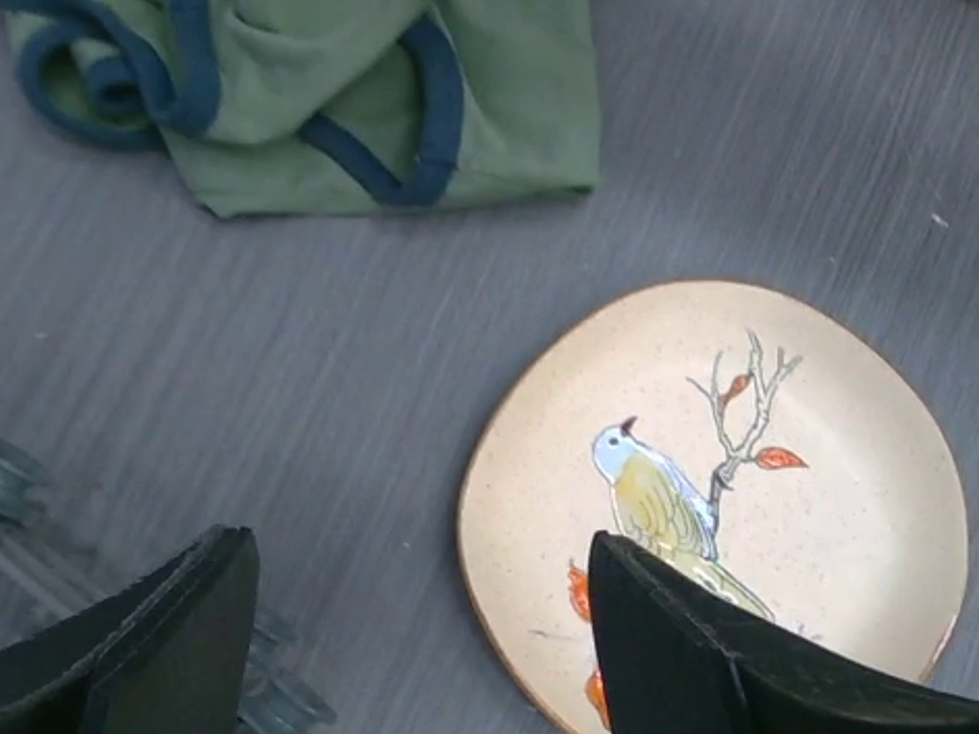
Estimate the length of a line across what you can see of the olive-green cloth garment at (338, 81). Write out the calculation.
Physical size ≈ 24.4 cm
Endpoints: (19, 81), (595, 81)
Size in the image = 595 − 19 = 576 px
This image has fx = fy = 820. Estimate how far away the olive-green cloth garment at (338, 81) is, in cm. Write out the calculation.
Depth = focal length × physical size ÷ size in the image = 820 × 24.4 ÷ 576 = 34.7 cm
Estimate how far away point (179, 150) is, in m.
0.347
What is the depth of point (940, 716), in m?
0.065
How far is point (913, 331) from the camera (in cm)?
36.1
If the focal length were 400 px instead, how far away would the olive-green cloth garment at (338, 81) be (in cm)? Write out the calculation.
Depth = focal length × physical size ÷ size in the image = 400 × 24.4 ÷ 576 = 16.9 cm
